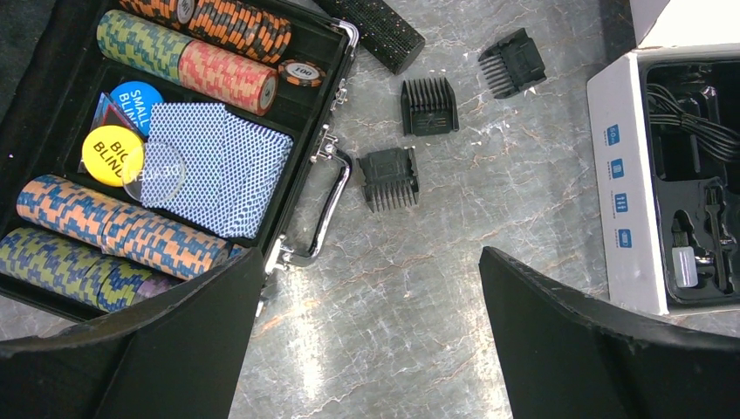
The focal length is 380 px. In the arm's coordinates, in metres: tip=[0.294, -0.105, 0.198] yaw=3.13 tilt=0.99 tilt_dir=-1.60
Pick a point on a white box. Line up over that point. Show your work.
White box: pixel (684, 28)
Where the gripper would land: (367, 255)
Offset right in the image: about 0.249 m
Offset up in the image: about 0.178 m
Image right, in the arm's axes = (cos(yaw), sin(yaw)) = (cos(3.13), sin(3.13)) = (-1.000, 0.012)
Image up, in the arm's axes = (-sin(yaw), cos(yaw)) = (-0.012, -1.000)
Move = offset right * image right + offset up * image up = 0.249 * (-1.000, 0.012) + 0.178 * (-0.012, -1.000) = (-0.251, -0.175) m
Target = tip + move = (0.294, -0.105) + (-0.251, -0.175) = (0.043, -0.280) m
Length of the move = sqrt((-0.251)^2 + (-0.175)^2) = 0.306 m
Lined up to begin with (within 0.02 m)? 0.306 >= 0.02, so no
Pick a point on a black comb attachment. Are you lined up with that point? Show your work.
Black comb attachment: pixel (428, 93)
Where the gripper would land: (367, 255)
Offset right in the image: about 0.053 m
Offset up in the image: about 0.144 m
Image right, in the arm's axes = (cos(yaw), sin(yaw)) = (cos(3.13), sin(3.13)) = (-1.000, 0.012)
Image up, in the arm's axes = (-sin(yaw), cos(yaw)) = (-0.012, -1.000)
Move = offset right * image right + offset up * image up = 0.053 * (-1.000, 0.012) + 0.144 * (-0.012, -1.000) = (-0.055, -0.143) m
Target = tip + move = (0.294, -0.105) + (-0.055, -0.143) = (0.239, -0.248) m
Length of the move = sqrt((-0.055)^2 + (-0.143)^2) = 0.153 m
Lined up (within 0.02 m)? 0.153 >= 0.02, so no
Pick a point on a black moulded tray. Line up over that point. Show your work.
Black moulded tray: pixel (70, 74)
Where the gripper would land: (367, 255)
Offset right in the image: about -0.235 m
Offset up in the image: about 0.140 m
Image right, in the arm's axes = (cos(yaw), sin(yaw)) = (cos(3.13), sin(3.13)) = (-1.000, 0.012)
Image up, in the arm's axes = (-sin(yaw), cos(yaw)) = (-0.012, -1.000)
Move = offset right * image right + offset up * image up = -0.235 * (-1.000, 0.012) + 0.140 * (-0.012, -1.000) = (0.233, -0.143) m
Target = tip + move = (0.294, -0.105) + (0.233, -0.143) = (0.527, -0.248) m
Length of the move = sqrt(0.233^2 + (-0.143)^2) = 0.273 m
Lined up to begin with (within 0.02 m)? 0.273 >= 0.02, so no
